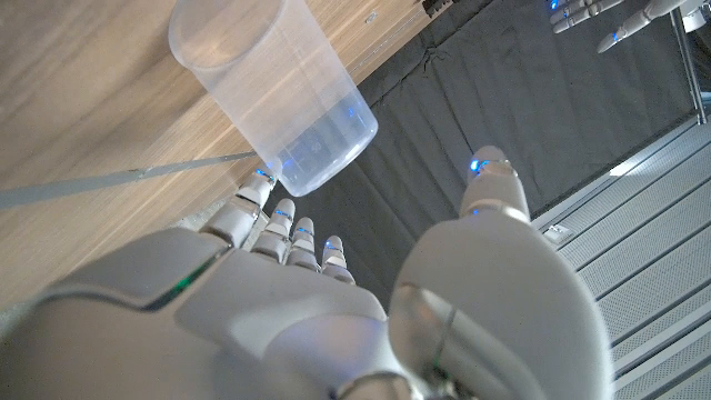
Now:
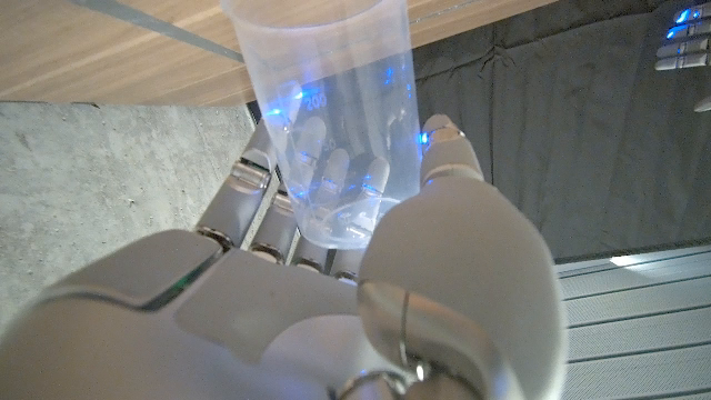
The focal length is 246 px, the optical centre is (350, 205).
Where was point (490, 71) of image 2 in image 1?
[431, 69]
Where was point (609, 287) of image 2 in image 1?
[622, 197]
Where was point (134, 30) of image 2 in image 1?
[168, 177]
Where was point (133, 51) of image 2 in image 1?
[164, 192]
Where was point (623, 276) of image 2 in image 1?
[629, 182]
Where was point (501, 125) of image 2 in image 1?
[460, 106]
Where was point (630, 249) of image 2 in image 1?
[618, 158]
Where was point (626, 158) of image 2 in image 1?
[575, 85]
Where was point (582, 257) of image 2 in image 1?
[581, 183]
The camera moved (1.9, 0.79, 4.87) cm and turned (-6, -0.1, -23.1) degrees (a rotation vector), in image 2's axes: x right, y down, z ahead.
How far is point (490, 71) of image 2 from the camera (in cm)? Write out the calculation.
Match in image 1: (431, 69)
Lens distortion: small, but non-square pixels can throw off triangulation
Depth by eye ~ 74.4 cm
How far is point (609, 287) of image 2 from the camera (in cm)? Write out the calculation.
Match in image 1: (622, 197)
Lens distortion: small
Without the rotation = (622, 197) rotated by (6, 0.1, 23.1) degrees = (606, 278)
Disparity in y = 278 - 287 = -9 px, too small to triangulate
Depth by eye ~ 167.3 cm
